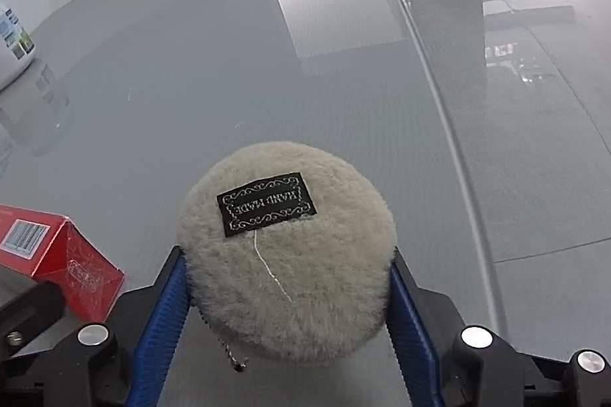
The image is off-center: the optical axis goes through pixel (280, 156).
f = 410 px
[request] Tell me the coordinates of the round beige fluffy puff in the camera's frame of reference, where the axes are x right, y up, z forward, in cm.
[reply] (0.4, -3.1, 9.6)
